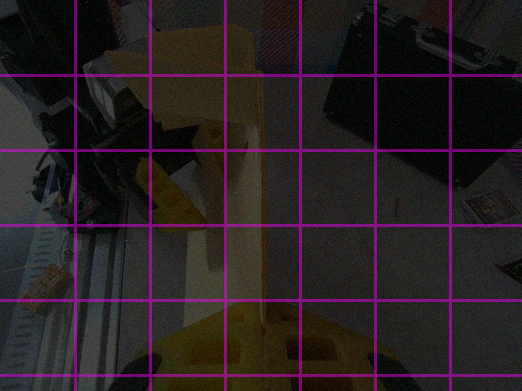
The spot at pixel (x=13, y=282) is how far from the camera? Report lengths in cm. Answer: 43.5 centimetres
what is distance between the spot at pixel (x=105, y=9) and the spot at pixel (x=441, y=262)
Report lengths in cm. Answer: 53.9 centimetres
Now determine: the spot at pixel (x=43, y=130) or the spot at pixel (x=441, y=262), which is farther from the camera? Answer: the spot at pixel (x=441, y=262)
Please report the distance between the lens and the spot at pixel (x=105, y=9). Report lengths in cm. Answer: 24.1 centimetres
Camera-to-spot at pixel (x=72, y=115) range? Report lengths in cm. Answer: 41.2 centimetres
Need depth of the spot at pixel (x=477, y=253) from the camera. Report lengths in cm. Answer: 52.8 centimetres
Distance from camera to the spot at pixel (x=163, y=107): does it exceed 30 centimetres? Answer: no
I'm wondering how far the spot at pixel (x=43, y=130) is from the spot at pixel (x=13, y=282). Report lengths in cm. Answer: 21.0 centimetres
